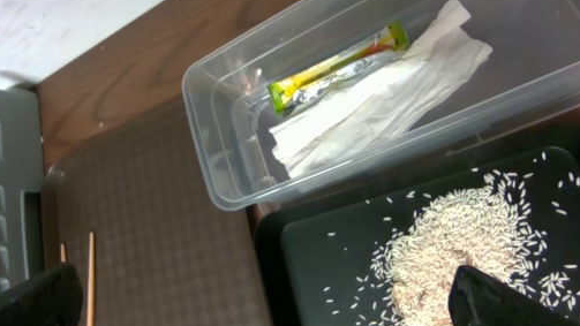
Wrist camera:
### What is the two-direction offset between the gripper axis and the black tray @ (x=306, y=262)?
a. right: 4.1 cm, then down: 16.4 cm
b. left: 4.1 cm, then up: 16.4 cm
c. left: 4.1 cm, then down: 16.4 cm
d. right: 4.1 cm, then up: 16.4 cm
a.

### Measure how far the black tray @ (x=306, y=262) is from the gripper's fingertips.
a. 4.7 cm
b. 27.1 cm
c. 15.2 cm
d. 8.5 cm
b.

